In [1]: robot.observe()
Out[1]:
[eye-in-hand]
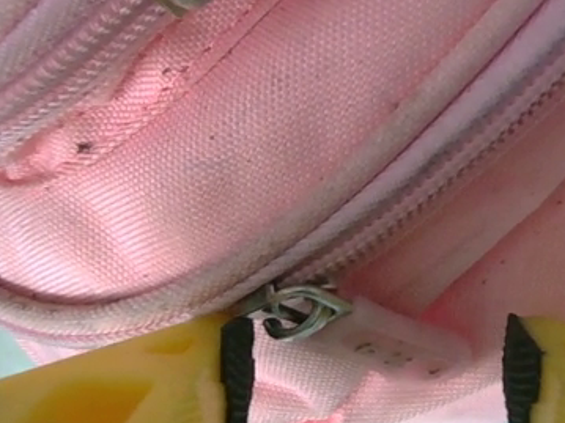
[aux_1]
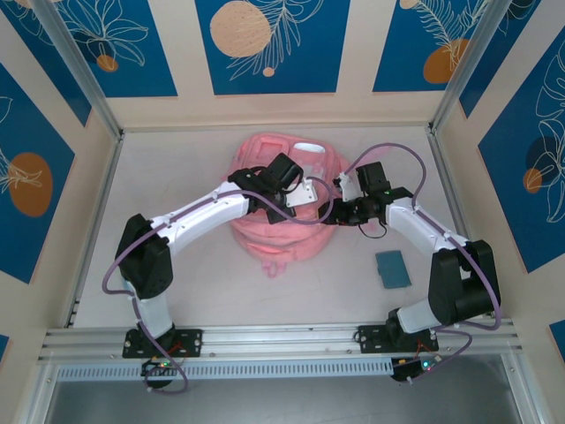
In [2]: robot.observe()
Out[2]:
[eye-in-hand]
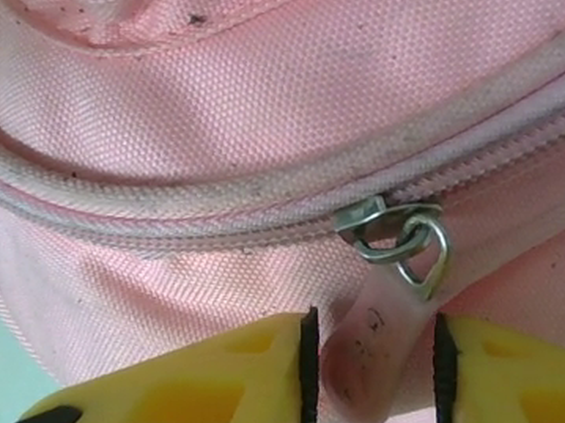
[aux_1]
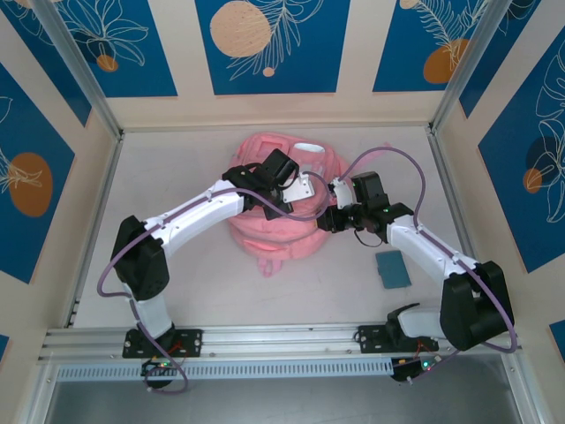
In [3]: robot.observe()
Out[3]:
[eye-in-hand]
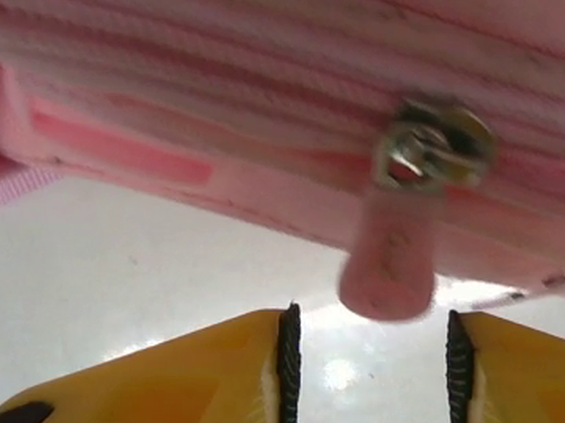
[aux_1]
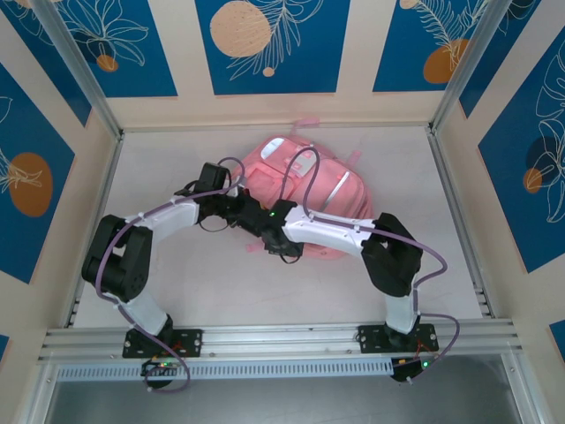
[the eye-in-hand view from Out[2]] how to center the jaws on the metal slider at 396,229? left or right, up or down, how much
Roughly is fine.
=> Right: 0.00 meters, then up: 0.02 meters.
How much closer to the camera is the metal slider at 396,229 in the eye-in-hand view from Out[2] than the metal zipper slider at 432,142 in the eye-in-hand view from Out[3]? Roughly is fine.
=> 0.03 meters.
